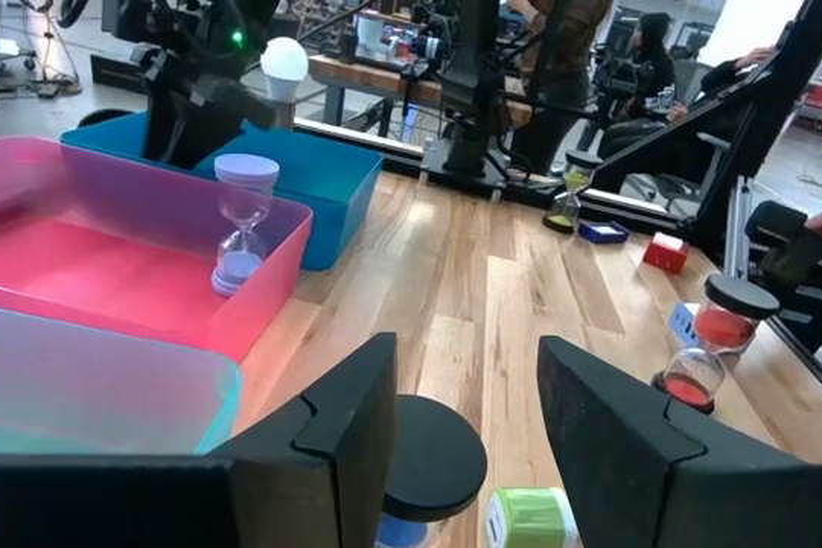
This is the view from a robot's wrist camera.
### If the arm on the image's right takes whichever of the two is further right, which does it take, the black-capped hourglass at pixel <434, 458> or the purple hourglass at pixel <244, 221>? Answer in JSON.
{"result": "the black-capped hourglass"}

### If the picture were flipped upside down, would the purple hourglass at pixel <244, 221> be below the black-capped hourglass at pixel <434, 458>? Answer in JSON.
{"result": "yes"}

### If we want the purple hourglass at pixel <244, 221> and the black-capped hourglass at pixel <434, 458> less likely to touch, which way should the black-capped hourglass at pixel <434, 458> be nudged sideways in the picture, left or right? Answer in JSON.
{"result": "right"}

